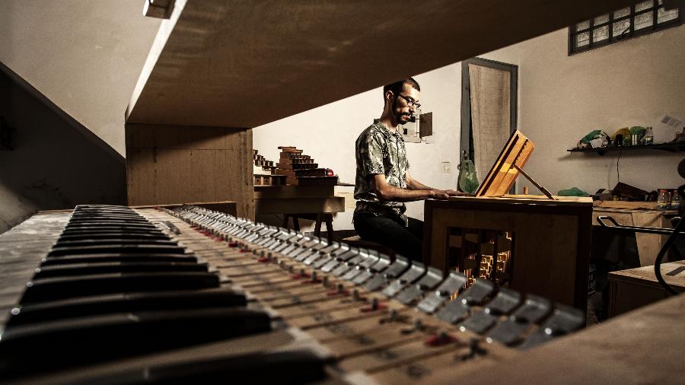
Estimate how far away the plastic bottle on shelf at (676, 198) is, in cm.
501.2
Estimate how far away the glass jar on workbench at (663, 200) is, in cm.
502.7
